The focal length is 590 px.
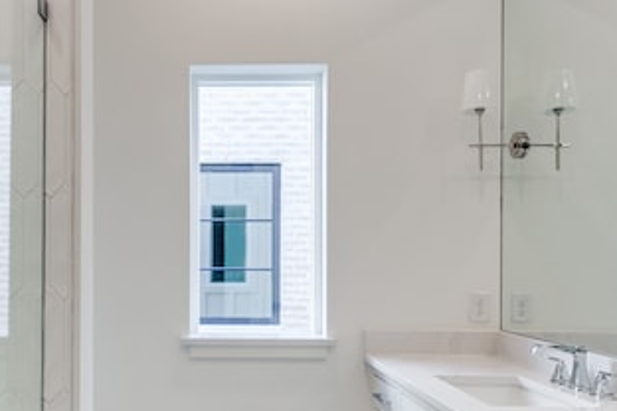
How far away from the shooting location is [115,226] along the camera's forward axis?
2365 mm

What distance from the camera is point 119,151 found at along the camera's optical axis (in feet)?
7.85

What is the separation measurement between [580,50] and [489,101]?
16.5 inches

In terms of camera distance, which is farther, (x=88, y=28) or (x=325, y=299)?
(x=325, y=299)

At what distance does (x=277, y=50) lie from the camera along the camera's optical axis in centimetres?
252

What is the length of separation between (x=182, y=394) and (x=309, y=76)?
1465mm

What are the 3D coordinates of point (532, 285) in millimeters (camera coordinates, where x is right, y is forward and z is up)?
(842, 2391, -314)

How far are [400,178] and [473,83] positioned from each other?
0.46 m

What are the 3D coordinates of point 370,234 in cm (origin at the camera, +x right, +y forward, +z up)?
(24, 251, -12)

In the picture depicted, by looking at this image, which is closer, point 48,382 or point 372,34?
point 48,382

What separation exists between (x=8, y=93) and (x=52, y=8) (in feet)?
0.87

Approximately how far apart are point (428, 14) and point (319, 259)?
1115 mm

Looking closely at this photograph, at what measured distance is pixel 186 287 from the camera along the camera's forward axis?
2.39 metres

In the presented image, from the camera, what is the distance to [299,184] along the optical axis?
262 cm

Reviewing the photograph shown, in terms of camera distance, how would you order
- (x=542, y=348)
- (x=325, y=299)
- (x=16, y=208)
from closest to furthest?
1. (x=16, y=208)
2. (x=542, y=348)
3. (x=325, y=299)

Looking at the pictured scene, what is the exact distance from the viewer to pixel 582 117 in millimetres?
2191

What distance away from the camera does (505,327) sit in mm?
2518

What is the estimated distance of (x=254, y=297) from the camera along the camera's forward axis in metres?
2.56

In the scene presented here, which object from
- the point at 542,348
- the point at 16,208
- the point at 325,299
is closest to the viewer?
the point at 16,208

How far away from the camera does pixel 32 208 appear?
4.64ft

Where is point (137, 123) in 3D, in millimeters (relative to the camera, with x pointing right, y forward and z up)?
(-718, 2412, 339)

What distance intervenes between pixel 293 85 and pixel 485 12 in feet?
2.75

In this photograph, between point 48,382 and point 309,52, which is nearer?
point 48,382
